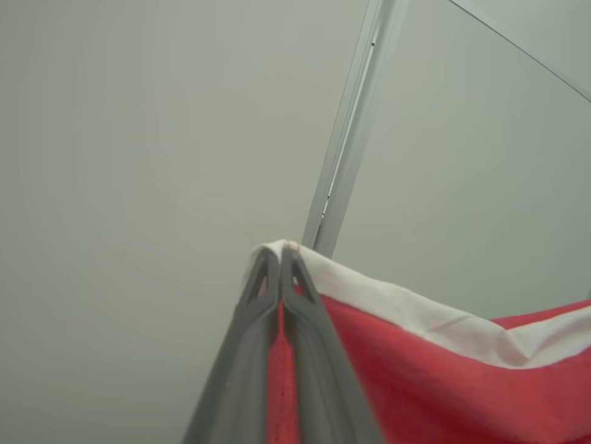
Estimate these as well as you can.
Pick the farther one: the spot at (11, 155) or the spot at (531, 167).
The spot at (531, 167)
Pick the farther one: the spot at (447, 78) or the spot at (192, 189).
The spot at (447, 78)
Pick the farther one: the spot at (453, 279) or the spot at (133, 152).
The spot at (453, 279)
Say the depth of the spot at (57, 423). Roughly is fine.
Roughly 438mm
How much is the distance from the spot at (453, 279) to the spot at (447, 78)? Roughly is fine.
Roughly 432mm
